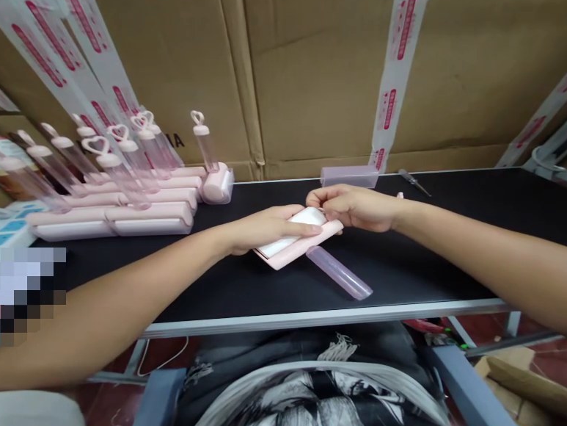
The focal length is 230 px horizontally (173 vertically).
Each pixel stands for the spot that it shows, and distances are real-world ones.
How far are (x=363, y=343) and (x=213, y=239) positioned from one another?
15.31 inches

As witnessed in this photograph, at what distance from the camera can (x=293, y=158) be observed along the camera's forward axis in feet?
1.676

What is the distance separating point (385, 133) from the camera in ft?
1.601

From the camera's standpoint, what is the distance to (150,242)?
0.393 metres

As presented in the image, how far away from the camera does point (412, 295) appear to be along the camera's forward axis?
294 millimetres

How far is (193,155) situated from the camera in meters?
0.479

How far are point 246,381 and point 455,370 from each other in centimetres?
34.3

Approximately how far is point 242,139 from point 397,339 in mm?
596

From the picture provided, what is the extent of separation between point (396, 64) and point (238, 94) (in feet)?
0.845

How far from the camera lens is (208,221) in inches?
18.84

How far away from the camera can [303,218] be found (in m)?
0.301

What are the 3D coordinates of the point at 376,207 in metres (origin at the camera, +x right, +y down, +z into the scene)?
(0.105, -0.007, 0.270)

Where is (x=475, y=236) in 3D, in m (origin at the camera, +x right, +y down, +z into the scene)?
(0.198, 0.032, 0.244)

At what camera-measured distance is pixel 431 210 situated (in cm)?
26.2

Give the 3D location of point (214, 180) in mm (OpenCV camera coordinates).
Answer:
(-125, -75, 426)

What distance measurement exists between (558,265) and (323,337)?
0.364 m

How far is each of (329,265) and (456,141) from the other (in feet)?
1.590

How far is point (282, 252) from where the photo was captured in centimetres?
28.5
